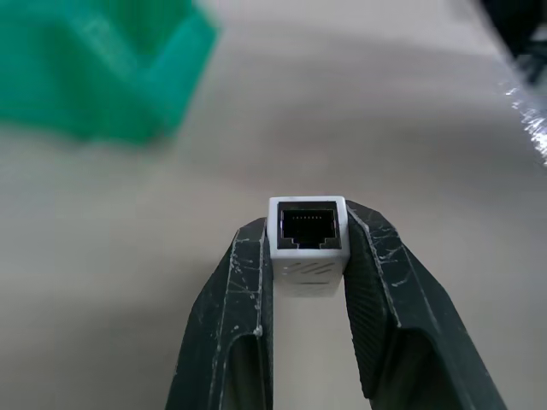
Q: Which is at less depth: the spot at (77, 53) or the white coupler seen at (308, 247)? Answer in a sentence.
A: Of the two, the spot at (77, 53) and the white coupler seen at (308, 247), the one nearest the camera is the white coupler seen at (308, 247).
Q: Can you tell if the spot at (232, 249) is more than 1 inch away from the camera?
A: Yes.
Q: Along the viewing direction, how far away is the spot at (317, 295)? Answer in a sentence.
A: The distance from the camera to the spot at (317, 295) is 4.0 inches.
Q: Which would the camera see as farther away: the spot at (413, 330) or the spot at (83, 115)? Answer in a sentence.
A: Comparing how far the spot at (413, 330) and the spot at (83, 115) are from the camera, the farther is the spot at (83, 115).
Q: What is the true 3D distance from the spot at (413, 330) to the white coupler seen at (308, 247)? Answer in a sentence.
A: Going straight from the spot at (413, 330) to the white coupler seen at (308, 247) covers 1.3 inches.
Q: distance from camera to the spot at (291, 278)? Answer in a sentence.
A: Relative to the camera, the spot at (291, 278) sits at a depth of 3.6 inches.
Q: Distance of the spot at (332, 245) from the lens? Answer in a sentence.
A: In camera coordinates, the spot at (332, 245) has a depth of 3.3 inches.
Q: I need the actual distance from the spot at (291, 278) to the spot at (232, 249), not the on-screen one. Answer in a sentence.
A: The direct distance between the spot at (291, 278) and the spot at (232, 249) works out to 1.0 inches.
